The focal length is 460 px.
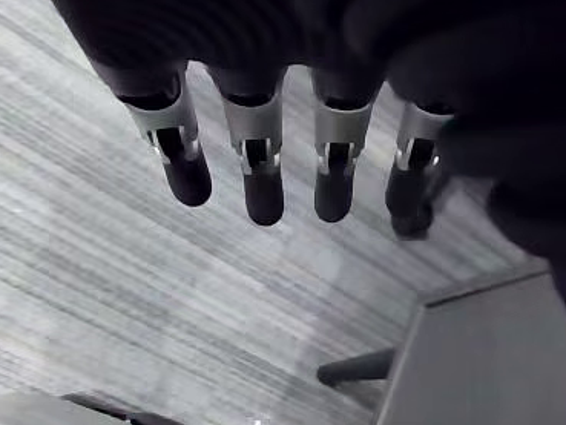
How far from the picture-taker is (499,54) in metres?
0.05

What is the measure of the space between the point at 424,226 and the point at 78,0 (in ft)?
2.32

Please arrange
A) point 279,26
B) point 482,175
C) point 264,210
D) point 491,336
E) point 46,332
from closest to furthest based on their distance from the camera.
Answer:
point 482,175, point 279,26, point 264,210, point 491,336, point 46,332

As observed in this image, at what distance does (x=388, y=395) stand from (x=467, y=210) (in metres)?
0.46

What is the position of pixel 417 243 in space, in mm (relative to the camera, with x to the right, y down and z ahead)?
(217, 48, 725)

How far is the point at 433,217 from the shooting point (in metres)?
0.75

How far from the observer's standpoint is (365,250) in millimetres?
695

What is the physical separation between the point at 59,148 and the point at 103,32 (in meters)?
0.58

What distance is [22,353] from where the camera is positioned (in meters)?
0.54

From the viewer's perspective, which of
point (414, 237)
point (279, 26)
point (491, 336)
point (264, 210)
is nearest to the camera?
point (279, 26)

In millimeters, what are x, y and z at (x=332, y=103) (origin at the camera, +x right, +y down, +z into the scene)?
(14, -30, 136)

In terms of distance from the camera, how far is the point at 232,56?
0.09 meters

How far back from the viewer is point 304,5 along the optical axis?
2.61 inches

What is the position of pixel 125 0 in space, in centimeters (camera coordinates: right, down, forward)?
(-2.3, -3.1, 8.1)

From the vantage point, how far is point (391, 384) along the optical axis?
41.2cm

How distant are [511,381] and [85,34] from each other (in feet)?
0.95

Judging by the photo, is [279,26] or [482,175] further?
[279,26]

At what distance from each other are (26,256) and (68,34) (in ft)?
0.95

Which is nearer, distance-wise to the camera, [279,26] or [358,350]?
[279,26]

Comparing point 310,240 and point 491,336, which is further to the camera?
point 310,240

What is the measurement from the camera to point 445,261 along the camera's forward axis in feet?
2.41

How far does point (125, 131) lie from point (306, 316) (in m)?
0.33

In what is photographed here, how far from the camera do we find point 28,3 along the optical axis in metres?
0.67
